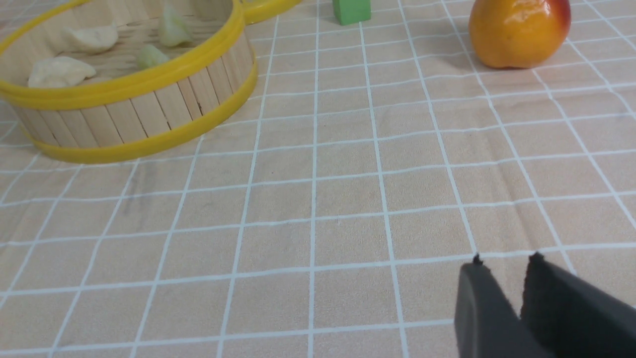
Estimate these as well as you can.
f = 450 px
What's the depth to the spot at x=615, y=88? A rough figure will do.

Approximately 0.36 meters.

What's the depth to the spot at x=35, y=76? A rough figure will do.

Approximately 0.41 meters.

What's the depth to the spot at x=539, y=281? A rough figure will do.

Approximately 0.10 meters.

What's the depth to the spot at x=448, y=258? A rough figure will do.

Approximately 0.26 meters.

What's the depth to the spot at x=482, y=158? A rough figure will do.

Approximately 0.32 meters.

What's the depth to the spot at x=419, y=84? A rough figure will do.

Approximately 0.40 meters.

